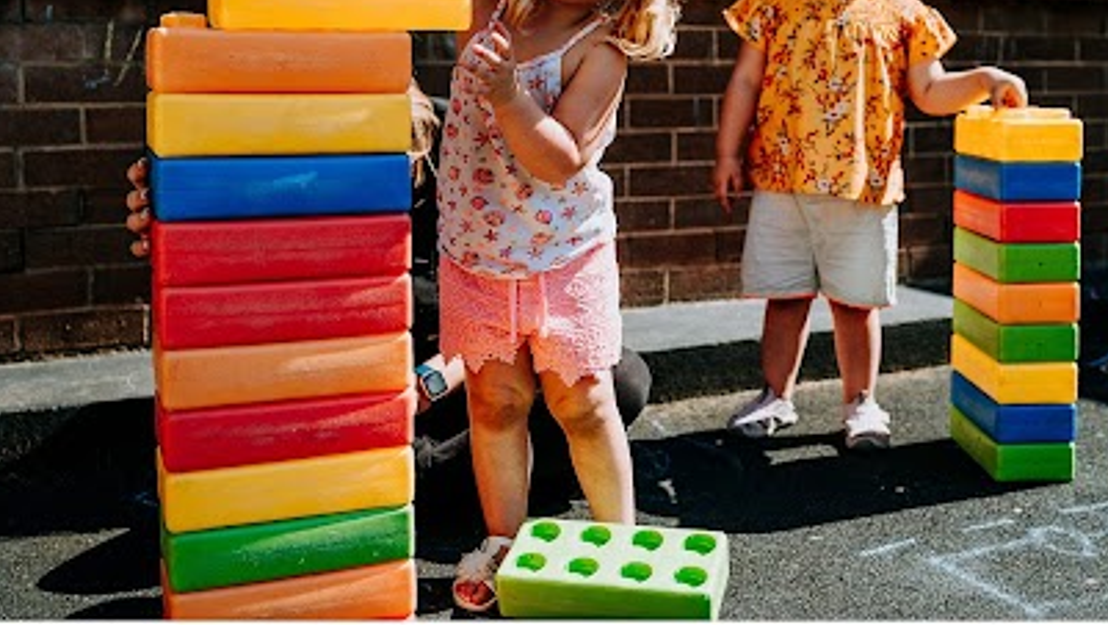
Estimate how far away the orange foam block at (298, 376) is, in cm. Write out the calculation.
Edge pixels: (155, 382), (413, 363)
Physical span ≈ 36.9 cm
Apparent span = √((413 − 155)² + (382 − 363)²) = 259 px
Focal length ≈ 1380 px
Distance from the camera = focal length × physical span ÷ apparent span = 1380 × 36.9 ÷ 259 = 196.6 cm
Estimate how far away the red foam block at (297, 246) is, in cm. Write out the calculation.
Edge pixels: (150, 256), (411, 246)
Physical span ≈ 36.9 cm
Apparent span = √((411 − 150)² + (256 − 246)²) = 261 px
Distance from the camera = focal length × physical span ÷ apparent span = 1380 × 36.9 ÷ 261 = 195.1 cm
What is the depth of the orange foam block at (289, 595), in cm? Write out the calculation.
Edge pixels: (163, 589), (416, 589)
Physical span ≈ 37.2 cm
Apparent span = 416 − 163 = 253 px
Distance from the camera = focal length × physical span ÷ apparent span = 1380 × 37.2 ÷ 253 = 202.9 cm
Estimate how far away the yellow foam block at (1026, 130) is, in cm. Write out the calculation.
Edge pixels: (953, 133), (1083, 135)
Physical span ≈ 29.2 cm
Apparent span = √((1083 − 953)² + (135 − 133)²) = 130 px
Distance from the camera = focal length × physical span ÷ apparent span = 1380 × 29.2 ÷ 130 = 310.0 cm
